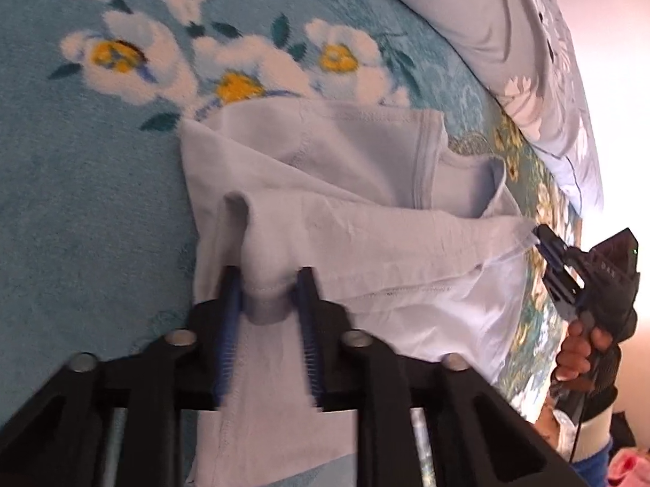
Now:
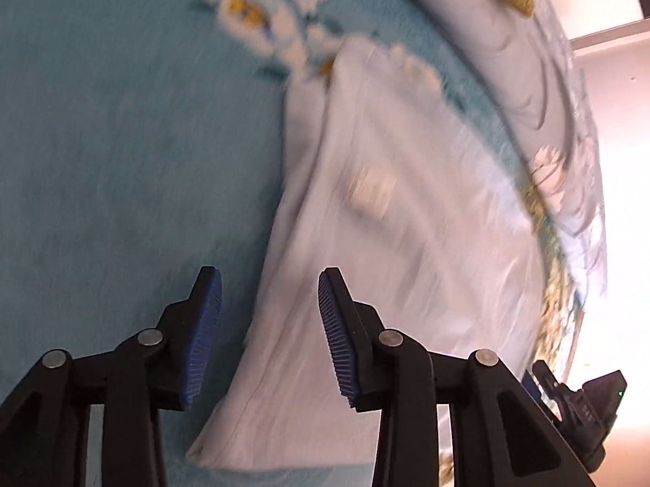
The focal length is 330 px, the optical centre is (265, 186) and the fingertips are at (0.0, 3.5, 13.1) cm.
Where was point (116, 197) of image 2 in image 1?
[50, 309]
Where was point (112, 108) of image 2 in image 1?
[14, 229]
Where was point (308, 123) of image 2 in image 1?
[207, 184]
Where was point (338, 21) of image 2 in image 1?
[230, 22]
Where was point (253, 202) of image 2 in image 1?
[173, 273]
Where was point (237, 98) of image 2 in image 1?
[127, 170]
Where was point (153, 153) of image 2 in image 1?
[64, 260]
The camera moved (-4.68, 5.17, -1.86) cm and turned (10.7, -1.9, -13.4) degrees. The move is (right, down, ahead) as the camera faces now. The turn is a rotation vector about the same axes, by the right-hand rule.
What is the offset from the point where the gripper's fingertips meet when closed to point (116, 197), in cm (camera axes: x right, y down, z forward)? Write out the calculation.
Match in image 1: (50, 309)
Lens distortion: too large to triangulate
Estimated depth ≈ 13.7 cm
Right of the camera ≈ -6.7 cm
Down from the camera ≈ 0.5 cm
From the fingertips = (right, down, depth) - fingertips = (-6.7, 0.5, 13.7) - (0.0, 3.5, 13.1) = (-6.7, -3.0, 0.6) cm
Between the fingers? no
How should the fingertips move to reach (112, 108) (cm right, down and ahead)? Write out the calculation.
Match in image 1: (14, 229)
Lens distortion: large, but it mostly cancels out here
Without the rotation = (14, 229) rotated by (-10.7, 1.9, 13.4) degrees = (15, 232)
Disparity in y = 232 - 108 = 124 px
Pixels from centre = 232 - 186 = 46 px
Depth = (focal length * move down - pixels from centre * move ahead) / disparity = (330 * 5.17 - 46 * (-1.86)) / 124 = (1706.1 - (-85.56)) / 124 = 1791.66 / 124 = 14.4 cm
Right of the camera ≈ -7.3 cm
Down from the camera ≈ -3.8 cm
From the fingertips = (right, down, depth) - fingertips = (-7.3, -3.8, 14.4) - (0.0, 3.5, 13.1) = (-7.3, -7.3, 1.3) cm
Between the fingers? no
